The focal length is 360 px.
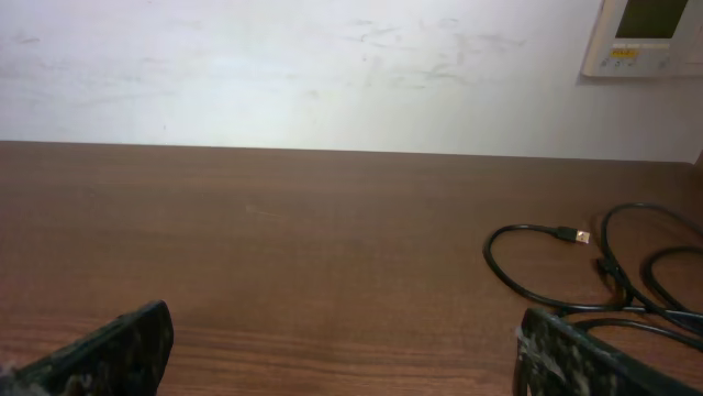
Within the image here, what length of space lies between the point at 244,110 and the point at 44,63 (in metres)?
0.33

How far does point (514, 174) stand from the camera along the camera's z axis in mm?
561

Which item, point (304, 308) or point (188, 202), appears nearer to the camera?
point (304, 308)

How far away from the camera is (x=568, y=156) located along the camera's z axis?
2.023 feet

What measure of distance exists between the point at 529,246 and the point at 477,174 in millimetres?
182

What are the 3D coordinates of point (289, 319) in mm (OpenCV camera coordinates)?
(-51, 106, 307)

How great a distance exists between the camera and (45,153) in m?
0.59

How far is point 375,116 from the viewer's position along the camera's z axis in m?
0.59

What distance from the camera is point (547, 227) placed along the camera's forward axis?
1.398 ft

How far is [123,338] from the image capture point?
74 millimetres

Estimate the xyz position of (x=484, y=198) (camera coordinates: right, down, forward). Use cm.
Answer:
(18.9, 0.3, 49.3)

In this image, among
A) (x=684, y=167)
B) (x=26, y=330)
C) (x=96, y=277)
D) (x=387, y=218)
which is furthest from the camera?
(x=684, y=167)

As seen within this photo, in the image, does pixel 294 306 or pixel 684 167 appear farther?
pixel 684 167

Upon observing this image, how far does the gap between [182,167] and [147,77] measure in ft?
0.54

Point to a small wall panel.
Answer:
[648, 32]

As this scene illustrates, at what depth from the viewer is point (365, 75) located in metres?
0.56

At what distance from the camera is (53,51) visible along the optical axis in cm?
56.2

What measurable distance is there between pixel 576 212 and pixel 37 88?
33.65 inches
